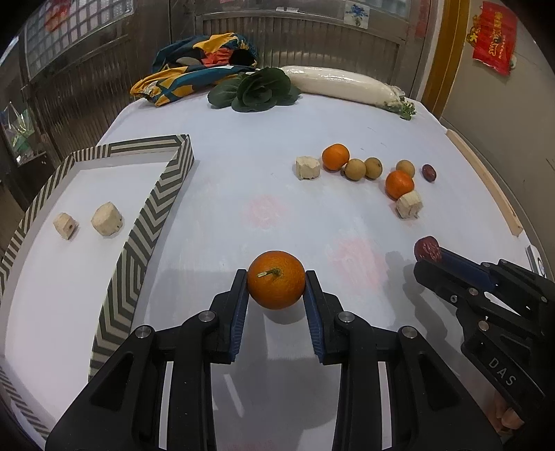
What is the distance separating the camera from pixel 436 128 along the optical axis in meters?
0.389

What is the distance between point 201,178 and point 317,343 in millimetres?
194

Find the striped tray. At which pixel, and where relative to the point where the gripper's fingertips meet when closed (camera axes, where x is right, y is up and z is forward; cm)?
(163, 194), offset (-9.5, 6.2, 3.4)

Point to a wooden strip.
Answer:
(486, 177)

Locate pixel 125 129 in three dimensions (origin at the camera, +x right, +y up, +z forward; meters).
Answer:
(-0.289, 0.188, 0.307)

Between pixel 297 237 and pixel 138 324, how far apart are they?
0.141 metres

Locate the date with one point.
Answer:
(427, 249)

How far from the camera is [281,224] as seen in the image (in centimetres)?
18.0

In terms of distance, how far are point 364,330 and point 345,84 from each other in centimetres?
46.7

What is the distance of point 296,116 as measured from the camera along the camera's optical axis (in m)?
0.317

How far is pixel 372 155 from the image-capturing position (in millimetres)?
259

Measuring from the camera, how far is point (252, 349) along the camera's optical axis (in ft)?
0.388

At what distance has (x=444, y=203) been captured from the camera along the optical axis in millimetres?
214

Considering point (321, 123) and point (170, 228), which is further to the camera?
point (321, 123)

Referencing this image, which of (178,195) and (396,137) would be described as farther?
(396,137)

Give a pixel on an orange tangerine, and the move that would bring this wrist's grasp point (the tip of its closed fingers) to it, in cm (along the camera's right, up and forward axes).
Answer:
(276, 279), offset (0.1, 0.9, -2.9)

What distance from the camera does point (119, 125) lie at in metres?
0.322

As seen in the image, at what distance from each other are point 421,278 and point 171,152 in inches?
10.68

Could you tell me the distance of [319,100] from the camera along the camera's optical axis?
37.6 centimetres

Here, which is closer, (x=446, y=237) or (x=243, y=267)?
(x=243, y=267)

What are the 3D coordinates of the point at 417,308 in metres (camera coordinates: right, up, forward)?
(0.115, -0.066, 0.135)
